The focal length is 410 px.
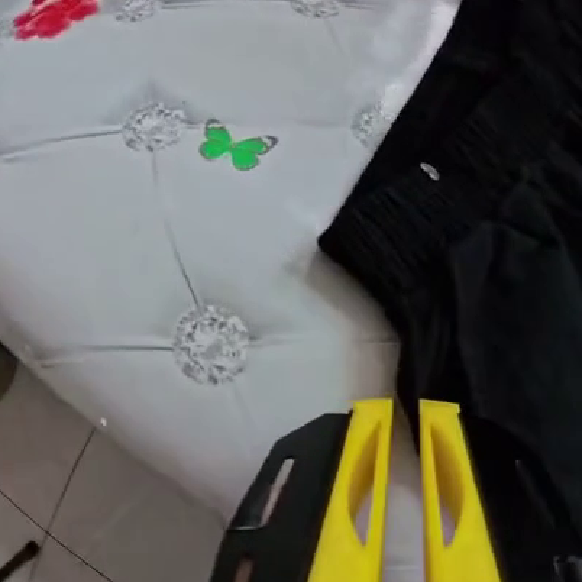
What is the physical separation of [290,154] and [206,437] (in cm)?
17.2

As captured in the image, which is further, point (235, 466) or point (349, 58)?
point (349, 58)

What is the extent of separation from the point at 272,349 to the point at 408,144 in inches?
6.17

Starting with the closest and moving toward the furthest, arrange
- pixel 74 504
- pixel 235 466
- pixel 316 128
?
pixel 235 466 → pixel 316 128 → pixel 74 504

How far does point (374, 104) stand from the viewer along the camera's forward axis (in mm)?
269

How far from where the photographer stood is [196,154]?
251mm

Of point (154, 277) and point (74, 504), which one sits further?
point (74, 504)

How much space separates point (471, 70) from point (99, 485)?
134.8 centimetres

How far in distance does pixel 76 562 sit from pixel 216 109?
1.370 metres

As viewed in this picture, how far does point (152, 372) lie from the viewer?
0.216m

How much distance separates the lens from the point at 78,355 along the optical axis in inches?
8.83

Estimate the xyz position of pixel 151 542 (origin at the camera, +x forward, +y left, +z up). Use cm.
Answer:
(106.7, 47.6, -71.4)

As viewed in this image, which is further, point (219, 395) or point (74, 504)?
point (74, 504)

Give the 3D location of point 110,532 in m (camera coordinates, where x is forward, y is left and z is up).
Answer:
(1.075, 0.609, -0.681)

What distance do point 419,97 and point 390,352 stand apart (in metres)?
0.184

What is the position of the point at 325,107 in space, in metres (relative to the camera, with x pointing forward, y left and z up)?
(0.266, -0.017, 0.123)

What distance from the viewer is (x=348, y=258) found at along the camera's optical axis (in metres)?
0.226

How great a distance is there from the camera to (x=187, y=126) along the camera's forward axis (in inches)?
10.15

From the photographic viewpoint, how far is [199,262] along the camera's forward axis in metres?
0.230

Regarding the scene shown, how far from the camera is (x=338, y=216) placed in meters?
0.235

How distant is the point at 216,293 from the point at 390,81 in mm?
191

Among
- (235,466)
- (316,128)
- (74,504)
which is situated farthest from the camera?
(74,504)

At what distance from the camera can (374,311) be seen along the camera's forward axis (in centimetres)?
22.5
